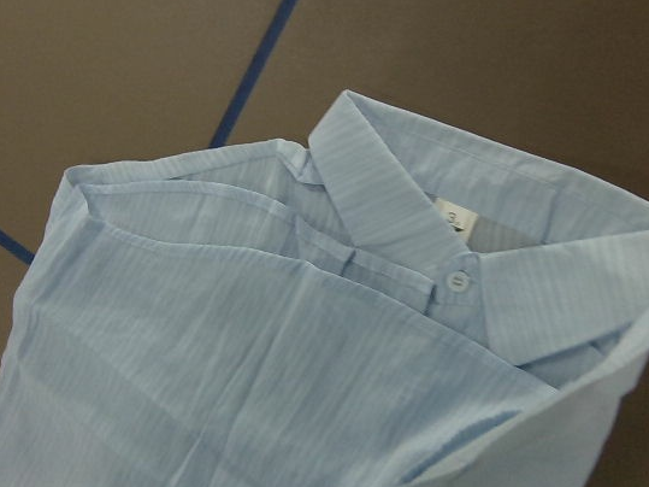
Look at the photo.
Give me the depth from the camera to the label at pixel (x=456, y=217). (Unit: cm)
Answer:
The label at pixel (x=456, y=217) sits about 31.2 cm away.
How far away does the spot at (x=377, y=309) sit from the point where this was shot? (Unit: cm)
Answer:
32.1 cm, roughly.
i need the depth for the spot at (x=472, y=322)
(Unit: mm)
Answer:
The depth is 304 mm.
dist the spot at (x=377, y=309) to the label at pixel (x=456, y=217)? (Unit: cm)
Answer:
6.9 cm or so.
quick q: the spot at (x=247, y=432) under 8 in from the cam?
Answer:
no
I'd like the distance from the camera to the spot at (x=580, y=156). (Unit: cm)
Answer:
I'd say 30.2 cm.
